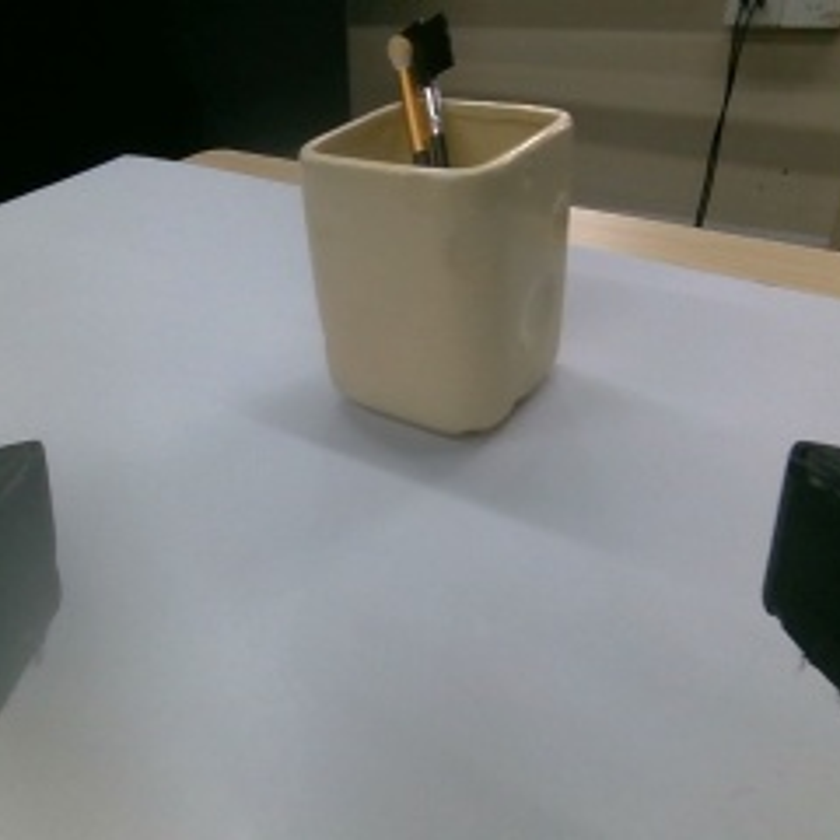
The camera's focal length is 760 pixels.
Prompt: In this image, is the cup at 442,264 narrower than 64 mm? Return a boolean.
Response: false

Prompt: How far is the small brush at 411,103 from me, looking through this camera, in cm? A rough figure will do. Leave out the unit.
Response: 31

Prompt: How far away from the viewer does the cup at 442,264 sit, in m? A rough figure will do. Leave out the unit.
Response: 0.26

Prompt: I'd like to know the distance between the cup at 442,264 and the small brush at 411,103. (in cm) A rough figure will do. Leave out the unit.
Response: 9

